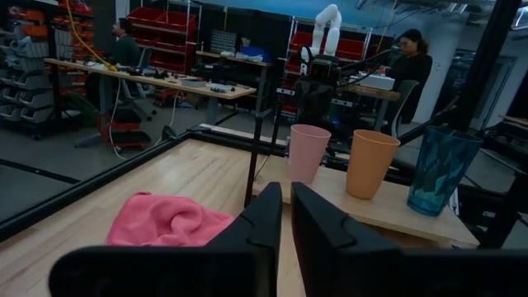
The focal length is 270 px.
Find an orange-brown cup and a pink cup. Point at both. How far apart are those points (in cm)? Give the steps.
Orange-brown cup: pixel (374, 147), depth ≈ 47.9 cm
Pink cup: pixel (308, 137), depth ≈ 50.6 cm
Offset across the image ≈ 11.6 cm
Depth offset = 50.6 - 47.9 = 2.7 cm
Total distance = √(offset across the image² + depth offset²) = √(11.6² + 2.7²) = 11.9 cm
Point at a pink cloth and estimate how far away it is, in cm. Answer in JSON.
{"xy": [158, 219], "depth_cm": 39.9}
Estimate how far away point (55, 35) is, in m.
2.335
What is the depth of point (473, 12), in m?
4.154
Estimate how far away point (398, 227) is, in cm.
45.9
